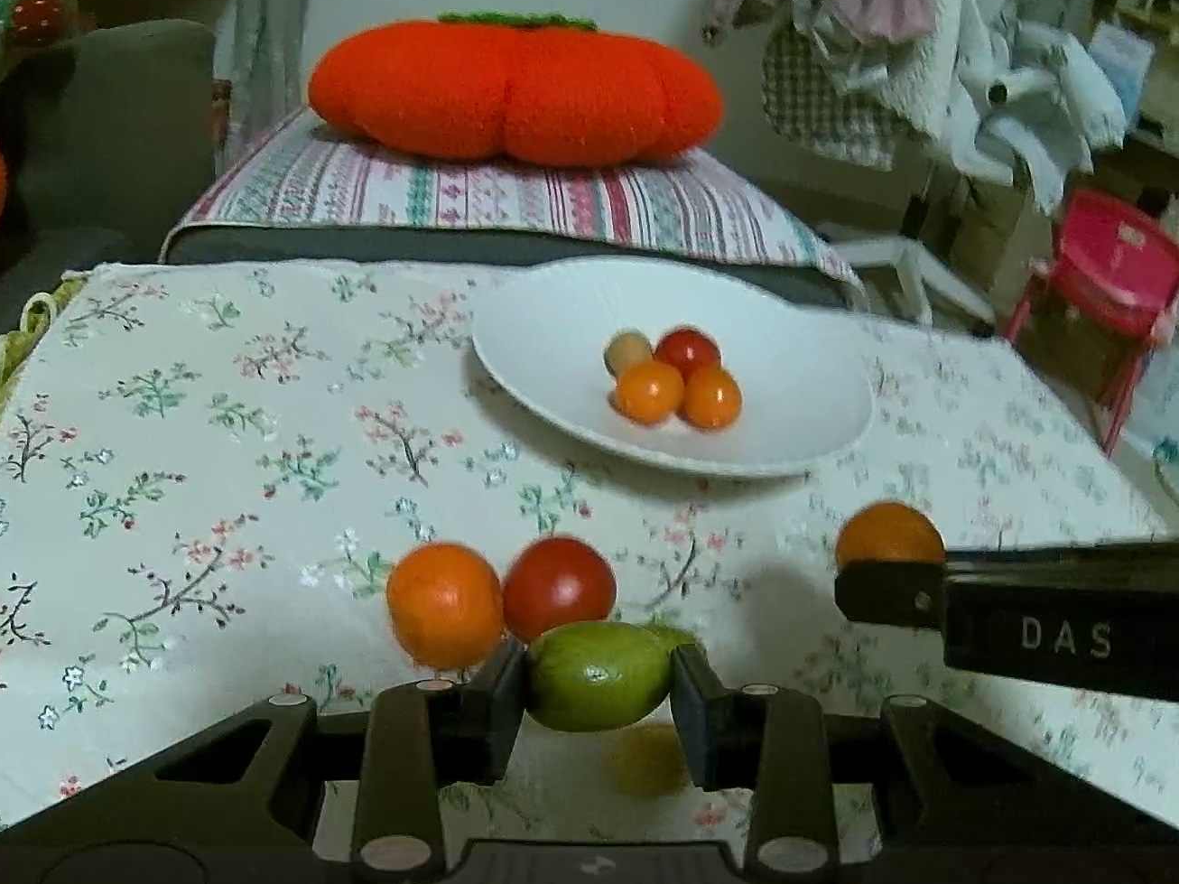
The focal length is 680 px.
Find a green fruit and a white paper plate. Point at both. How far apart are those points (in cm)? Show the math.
Green fruit: at (593, 677), depth ≈ 13.7 cm
White paper plate: at (543, 331), depth ≈ 36.3 cm
Offset in the image plane ≈ 13.3 cm
Depth offset = 36.3 - 13.7 = 22.6 cm
Distance = √(offset in the image plane² + depth offset²) = √(13.3² + 22.6²) = 26.2 cm
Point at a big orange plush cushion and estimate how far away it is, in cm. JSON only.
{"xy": [422, 87], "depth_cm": 40.9}
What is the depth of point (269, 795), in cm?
6.6
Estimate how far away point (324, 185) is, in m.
0.42
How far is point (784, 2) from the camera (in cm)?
99.8
